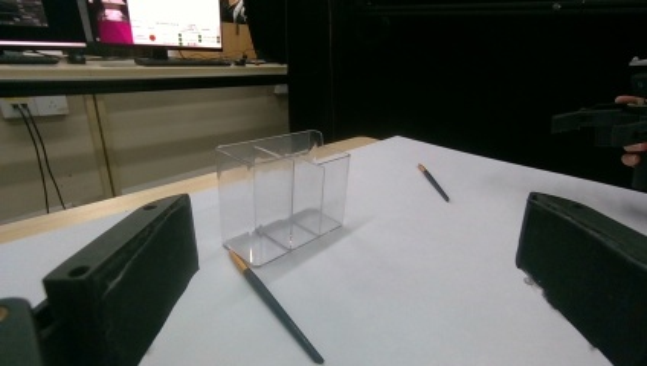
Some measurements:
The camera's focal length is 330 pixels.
What is the distance between the camera and the holder at pixel 283,195?
approximately 11.6 inches
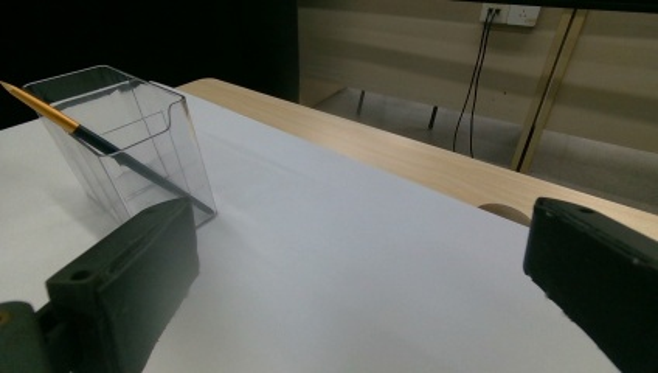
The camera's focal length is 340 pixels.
What is the distance between the camera and the spot at pixel 188,218?
approximately 3.0 inches
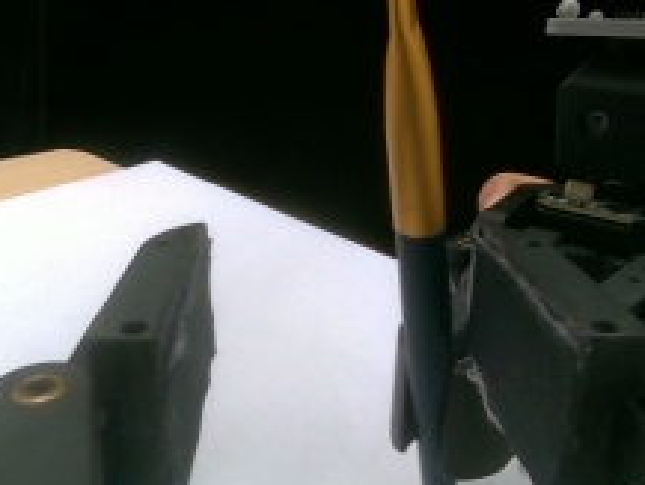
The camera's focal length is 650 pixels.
What is the distance between the camera and the spot at pixel 607,424?
approximately 2.9 inches
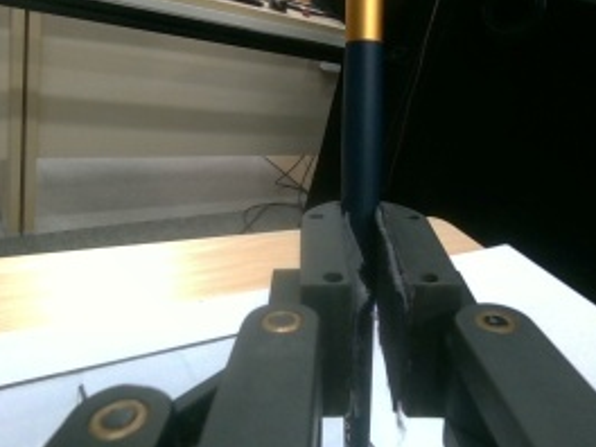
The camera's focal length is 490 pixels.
What is the distance between the camera and the spot at pixel 481,251?
approximately 21.5 inches
